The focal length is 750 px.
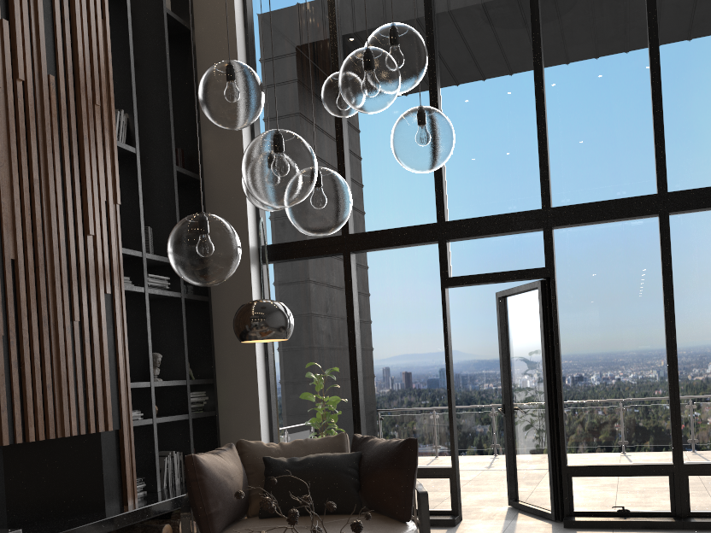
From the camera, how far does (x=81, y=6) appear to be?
5438 mm

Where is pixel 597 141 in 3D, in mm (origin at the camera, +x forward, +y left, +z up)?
(6105, -1907, 968)

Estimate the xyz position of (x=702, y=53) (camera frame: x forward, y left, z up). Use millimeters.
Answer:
(5922, -2608, 1576)

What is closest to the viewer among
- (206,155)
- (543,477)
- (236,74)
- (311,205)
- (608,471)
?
(311,205)

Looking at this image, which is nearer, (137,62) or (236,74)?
(236,74)

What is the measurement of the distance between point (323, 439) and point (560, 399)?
6.61 feet

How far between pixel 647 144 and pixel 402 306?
2.29 m

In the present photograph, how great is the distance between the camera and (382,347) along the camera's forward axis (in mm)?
6517

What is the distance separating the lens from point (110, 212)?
17.7 ft

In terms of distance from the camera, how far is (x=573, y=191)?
6.12 metres

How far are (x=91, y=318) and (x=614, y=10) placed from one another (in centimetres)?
459

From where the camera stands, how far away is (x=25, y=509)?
186 inches

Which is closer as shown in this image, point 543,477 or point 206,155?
point 543,477

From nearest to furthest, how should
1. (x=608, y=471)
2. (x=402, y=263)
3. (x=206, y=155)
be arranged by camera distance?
1. (x=608, y=471)
2. (x=402, y=263)
3. (x=206, y=155)

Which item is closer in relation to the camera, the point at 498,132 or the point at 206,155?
the point at 498,132

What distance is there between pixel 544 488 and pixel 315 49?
4.35 meters

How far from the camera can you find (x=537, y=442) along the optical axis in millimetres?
6184

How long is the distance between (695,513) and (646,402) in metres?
0.90

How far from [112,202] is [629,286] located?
12.9ft

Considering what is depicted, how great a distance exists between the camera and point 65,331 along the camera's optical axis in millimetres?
4801

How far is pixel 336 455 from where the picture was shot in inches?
185

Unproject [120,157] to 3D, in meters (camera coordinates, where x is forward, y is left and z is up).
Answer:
(6.13, 1.86, 0.85)

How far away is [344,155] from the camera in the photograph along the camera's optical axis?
674 cm
